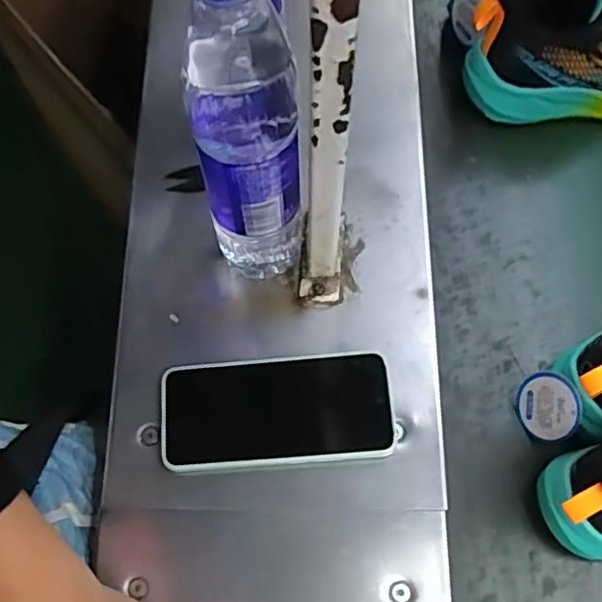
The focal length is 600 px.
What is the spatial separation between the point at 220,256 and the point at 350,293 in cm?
10.8

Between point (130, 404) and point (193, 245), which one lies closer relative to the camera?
point (130, 404)

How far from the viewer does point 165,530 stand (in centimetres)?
38.1

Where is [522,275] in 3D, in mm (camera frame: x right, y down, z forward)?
(173, -15, 488)

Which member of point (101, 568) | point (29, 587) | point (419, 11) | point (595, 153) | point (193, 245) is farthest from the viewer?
point (419, 11)

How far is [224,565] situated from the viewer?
373 mm

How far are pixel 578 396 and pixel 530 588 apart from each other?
0.433 feet

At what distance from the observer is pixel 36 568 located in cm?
29.9

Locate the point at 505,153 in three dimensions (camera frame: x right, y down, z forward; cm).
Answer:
(17.4, -12.0, 55.3)

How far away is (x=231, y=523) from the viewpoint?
15.14 inches

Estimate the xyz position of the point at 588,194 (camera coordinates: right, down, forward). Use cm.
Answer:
(23.7, -8.2, 53.2)

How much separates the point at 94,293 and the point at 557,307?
1417mm

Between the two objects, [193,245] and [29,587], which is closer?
[29,587]

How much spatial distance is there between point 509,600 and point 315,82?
33.4 centimetres

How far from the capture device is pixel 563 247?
0.503 metres

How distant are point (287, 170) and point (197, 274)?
0.135 metres

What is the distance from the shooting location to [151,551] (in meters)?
0.374

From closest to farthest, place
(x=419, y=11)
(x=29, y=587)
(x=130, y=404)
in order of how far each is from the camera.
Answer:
(x=29, y=587), (x=130, y=404), (x=419, y=11)

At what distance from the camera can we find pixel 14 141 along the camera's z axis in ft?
4.532

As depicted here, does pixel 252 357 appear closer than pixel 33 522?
No

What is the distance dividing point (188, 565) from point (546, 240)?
1.236 feet

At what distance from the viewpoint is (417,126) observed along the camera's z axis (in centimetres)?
53.3

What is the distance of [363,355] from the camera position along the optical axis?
1.393 feet
